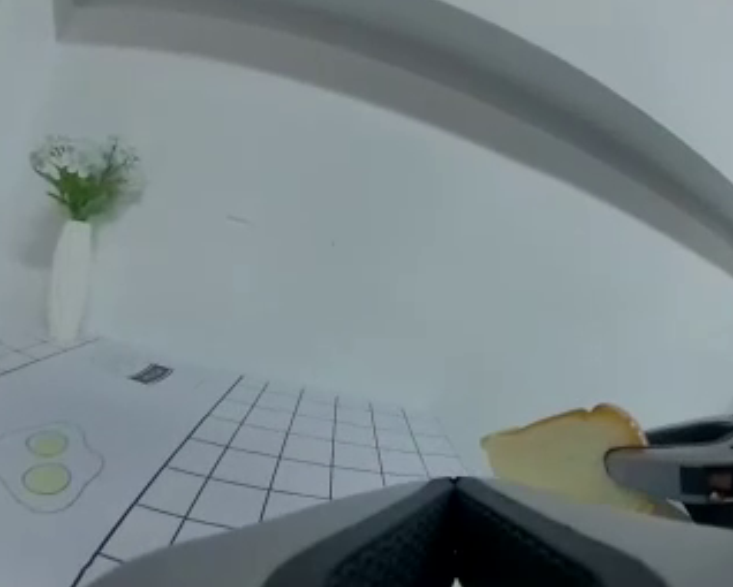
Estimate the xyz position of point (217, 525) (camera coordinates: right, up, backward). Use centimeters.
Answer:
(-14.2, -20.0, -27.4)

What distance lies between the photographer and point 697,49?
469 mm

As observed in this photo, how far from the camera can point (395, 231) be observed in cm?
60.9

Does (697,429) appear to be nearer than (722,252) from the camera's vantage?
Yes

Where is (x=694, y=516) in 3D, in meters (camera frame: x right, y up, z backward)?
(0.198, -0.144, -0.130)

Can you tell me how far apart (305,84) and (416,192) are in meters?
0.272

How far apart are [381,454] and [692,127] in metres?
0.867

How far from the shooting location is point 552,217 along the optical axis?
61.2 cm

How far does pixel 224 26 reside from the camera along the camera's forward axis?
21.82 inches

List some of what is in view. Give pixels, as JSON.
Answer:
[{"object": "slim white vase", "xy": [72, 275]}]

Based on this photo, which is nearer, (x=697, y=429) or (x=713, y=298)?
(x=697, y=429)

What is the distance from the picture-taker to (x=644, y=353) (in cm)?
65.6

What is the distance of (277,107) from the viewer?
22.73 inches

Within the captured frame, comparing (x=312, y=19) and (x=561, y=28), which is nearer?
(x=561, y=28)

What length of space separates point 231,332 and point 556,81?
0.728 m

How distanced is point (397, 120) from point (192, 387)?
55.0 cm

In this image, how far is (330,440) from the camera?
471mm

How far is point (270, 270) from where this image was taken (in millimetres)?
612
